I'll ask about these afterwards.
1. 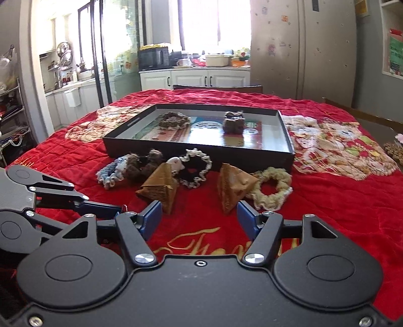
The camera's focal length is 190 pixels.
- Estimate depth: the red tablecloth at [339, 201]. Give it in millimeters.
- 198 millimeters
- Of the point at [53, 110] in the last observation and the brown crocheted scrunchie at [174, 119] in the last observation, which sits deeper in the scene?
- the point at [53, 110] in the last observation
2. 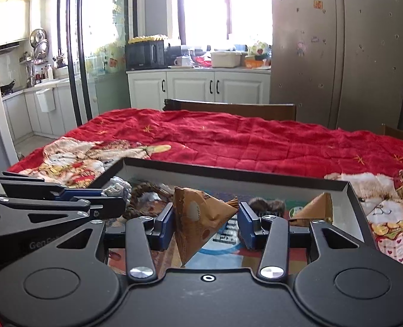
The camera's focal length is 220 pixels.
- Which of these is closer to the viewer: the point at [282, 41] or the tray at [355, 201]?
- the tray at [355, 201]
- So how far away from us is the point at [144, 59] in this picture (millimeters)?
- 1881 millimeters
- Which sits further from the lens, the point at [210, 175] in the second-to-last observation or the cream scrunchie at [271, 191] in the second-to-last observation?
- the point at [210, 175] in the second-to-last observation
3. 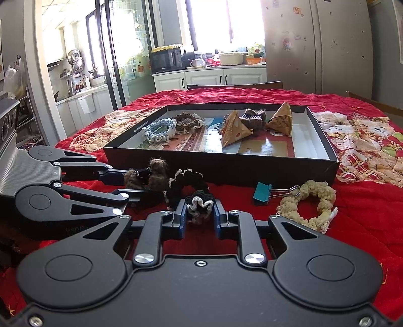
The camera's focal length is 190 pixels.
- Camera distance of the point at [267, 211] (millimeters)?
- 173 millimeters
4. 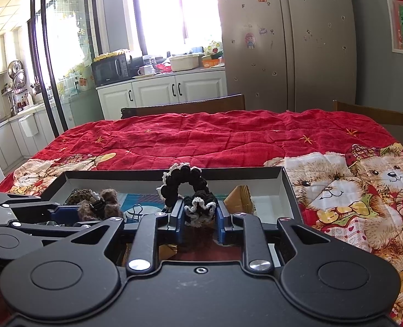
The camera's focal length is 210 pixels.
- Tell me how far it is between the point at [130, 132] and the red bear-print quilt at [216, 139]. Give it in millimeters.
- 223 millimeters
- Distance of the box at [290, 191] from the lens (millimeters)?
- 189 millimeters
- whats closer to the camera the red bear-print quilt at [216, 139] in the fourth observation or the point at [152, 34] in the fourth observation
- the red bear-print quilt at [216, 139] in the fourth observation
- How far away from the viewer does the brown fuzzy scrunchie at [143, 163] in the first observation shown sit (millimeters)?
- 248 millimeters
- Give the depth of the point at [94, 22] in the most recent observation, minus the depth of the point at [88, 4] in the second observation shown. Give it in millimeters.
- 272 millimeters
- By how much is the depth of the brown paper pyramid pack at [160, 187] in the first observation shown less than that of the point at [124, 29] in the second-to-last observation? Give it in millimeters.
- 1545 millimeters
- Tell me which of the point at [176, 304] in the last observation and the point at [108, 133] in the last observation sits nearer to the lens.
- the point at [176, 304] in the last observation
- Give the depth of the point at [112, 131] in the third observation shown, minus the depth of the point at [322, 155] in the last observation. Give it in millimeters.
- 167 millimeters
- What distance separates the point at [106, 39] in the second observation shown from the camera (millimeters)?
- 1792 millimeters
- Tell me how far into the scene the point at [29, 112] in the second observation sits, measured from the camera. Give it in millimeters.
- 2718 millimeters
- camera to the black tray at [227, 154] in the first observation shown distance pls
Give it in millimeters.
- 258 millimeters
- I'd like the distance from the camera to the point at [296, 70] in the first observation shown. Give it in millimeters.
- 1218 millimeters
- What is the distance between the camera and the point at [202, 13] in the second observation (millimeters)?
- 1903 millimeters
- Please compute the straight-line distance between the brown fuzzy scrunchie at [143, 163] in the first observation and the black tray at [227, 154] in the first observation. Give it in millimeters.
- 115 millimeters
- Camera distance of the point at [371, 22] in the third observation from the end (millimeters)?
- 806 millimeters
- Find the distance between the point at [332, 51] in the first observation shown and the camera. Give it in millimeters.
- 1012 millimeters
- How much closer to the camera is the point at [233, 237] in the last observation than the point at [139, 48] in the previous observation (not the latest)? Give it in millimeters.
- 1916 millimeters
